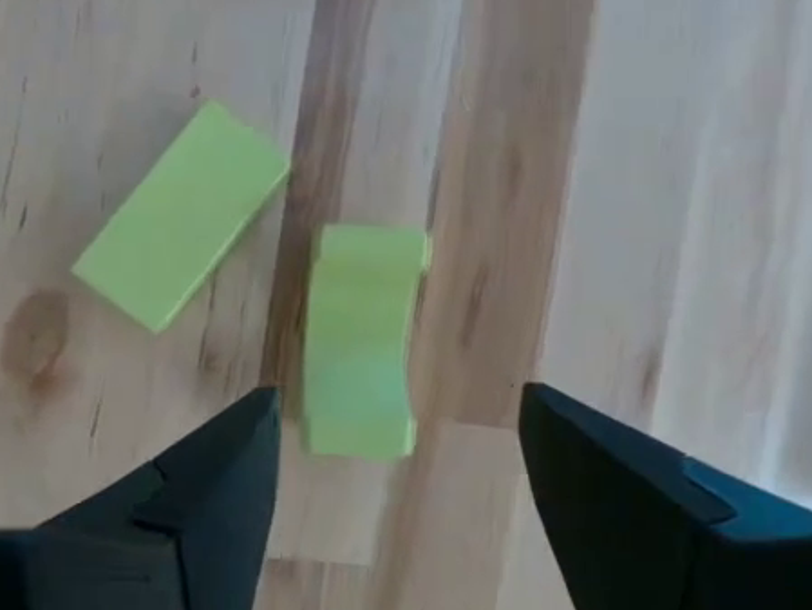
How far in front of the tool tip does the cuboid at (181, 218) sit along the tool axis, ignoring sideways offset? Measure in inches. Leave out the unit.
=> 2.5
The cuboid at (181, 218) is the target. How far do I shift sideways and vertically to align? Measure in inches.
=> left: 2.3 and up: 0.9
